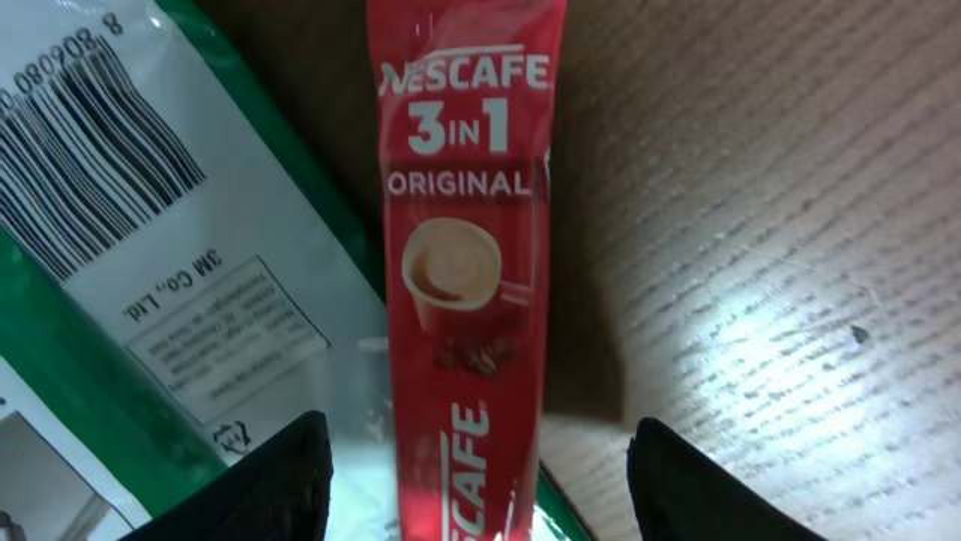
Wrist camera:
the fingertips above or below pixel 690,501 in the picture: Above.
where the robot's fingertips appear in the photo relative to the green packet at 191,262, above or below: Below.
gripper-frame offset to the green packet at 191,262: Left: 53 mm, up: 34 mm, forward: 10 mm.
